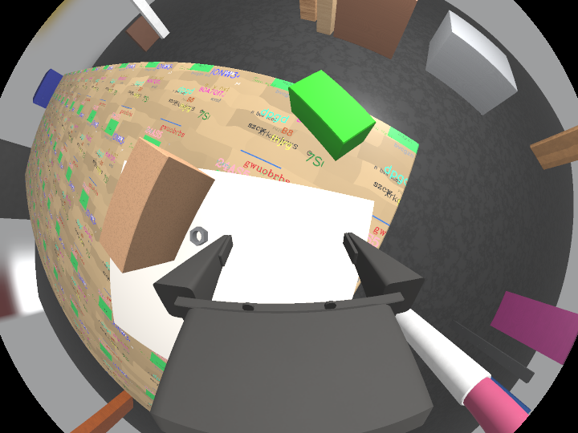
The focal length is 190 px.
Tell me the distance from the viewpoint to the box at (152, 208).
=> About 137 millimetres from the camera.
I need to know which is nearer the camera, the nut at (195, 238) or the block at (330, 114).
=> Looks like the block.
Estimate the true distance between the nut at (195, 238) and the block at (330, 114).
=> Close to 196 millimetres.
